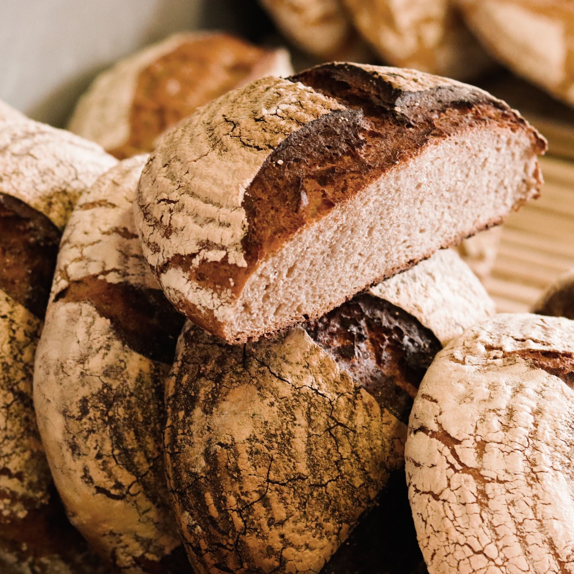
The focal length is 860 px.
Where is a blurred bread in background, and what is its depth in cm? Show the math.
Pixel: (167, 86)
Edge pixels: (71, 129), (283, 48)
Size in the image = sqrt((283 - 71)**2 + (129 - 48)**2) = 227 px
True size ~ 19.8 cm
Depth = focal length * true size / size in the image = 860 * 19.8 / 227 = 75.0 cm
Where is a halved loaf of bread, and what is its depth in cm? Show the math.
Pixel: (325, 189)
Edge pixels: (144, 246), (528, 126)
Size in the image = sqrt((528 - 144)**2 + (246 - 126)**2) = 402 px
True size ~ 20.4 cm
Depth = focal length * true size / size in the image = 860 * 20.4 / 402 = 43.6 cm
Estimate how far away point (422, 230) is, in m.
0.47
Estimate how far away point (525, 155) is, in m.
0.49
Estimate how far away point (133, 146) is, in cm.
71.3
